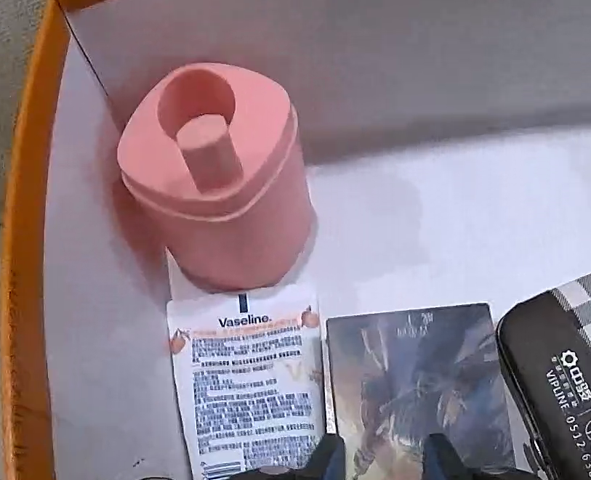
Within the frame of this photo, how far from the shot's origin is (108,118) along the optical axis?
160mm

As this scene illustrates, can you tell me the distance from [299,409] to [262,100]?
0.315 ft

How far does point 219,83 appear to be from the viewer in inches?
6.18

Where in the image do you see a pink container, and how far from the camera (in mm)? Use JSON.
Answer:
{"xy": [216, 191], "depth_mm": 145}

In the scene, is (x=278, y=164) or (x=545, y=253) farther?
(x=545, y=253)

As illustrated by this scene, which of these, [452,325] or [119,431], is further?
[452,325]

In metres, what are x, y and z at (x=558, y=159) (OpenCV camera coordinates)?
(0.111, -0.038, 0.210)

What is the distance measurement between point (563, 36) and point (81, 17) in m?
0.162

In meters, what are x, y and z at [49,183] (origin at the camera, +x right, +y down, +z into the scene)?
(-0.056, -0.014, 0.114)

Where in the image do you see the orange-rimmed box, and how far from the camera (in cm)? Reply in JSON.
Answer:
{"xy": [20, 300], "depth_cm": 9.2}

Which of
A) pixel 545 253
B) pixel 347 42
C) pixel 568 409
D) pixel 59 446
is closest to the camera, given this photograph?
pixel 59 446

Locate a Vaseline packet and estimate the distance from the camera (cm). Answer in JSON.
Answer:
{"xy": [249, 387], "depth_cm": 17.3}

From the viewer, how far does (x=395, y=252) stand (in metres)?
0.198

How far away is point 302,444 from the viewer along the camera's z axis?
0.522ft

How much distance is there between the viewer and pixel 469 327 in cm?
15.2

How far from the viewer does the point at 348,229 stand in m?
0.204

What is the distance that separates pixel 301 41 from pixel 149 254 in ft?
0.281

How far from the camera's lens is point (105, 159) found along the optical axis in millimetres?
153

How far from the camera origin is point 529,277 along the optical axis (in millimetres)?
189

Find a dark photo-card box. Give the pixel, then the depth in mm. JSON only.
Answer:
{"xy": [420, 416], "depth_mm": 140}

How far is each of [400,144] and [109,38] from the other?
123mm
